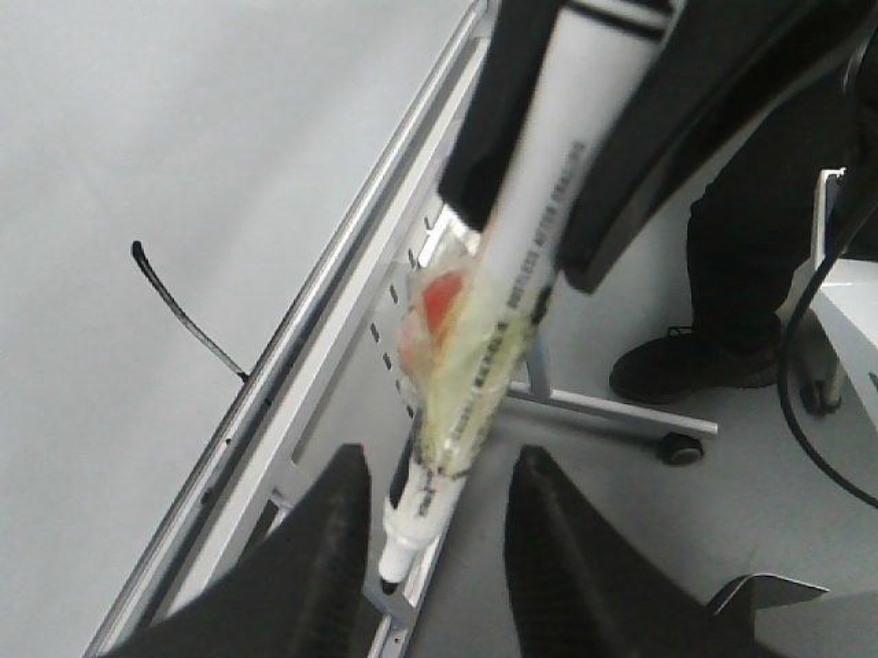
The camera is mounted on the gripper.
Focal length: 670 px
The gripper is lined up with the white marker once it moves 2.4cm right and 7.2cm up.
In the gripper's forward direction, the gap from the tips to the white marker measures 0.6cm.
